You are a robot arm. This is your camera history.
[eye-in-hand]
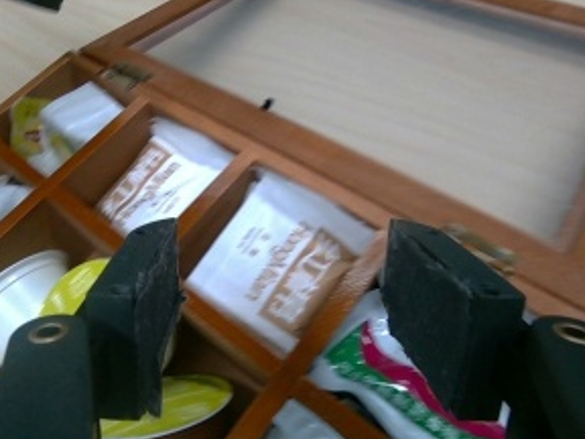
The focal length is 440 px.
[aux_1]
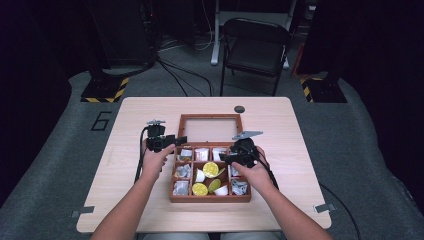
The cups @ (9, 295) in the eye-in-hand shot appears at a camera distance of 152 millimeters.
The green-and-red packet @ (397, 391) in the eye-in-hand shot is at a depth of 130 millimeters.
